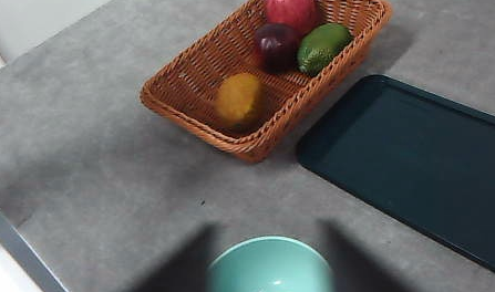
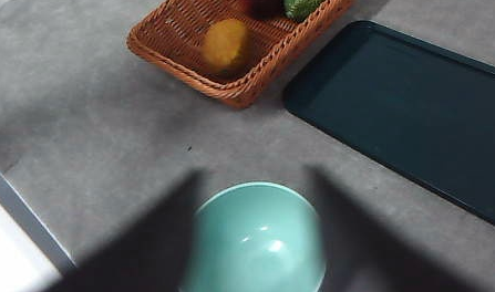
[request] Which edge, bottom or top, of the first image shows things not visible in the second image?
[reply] top
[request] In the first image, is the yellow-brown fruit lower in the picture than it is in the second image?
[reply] yes
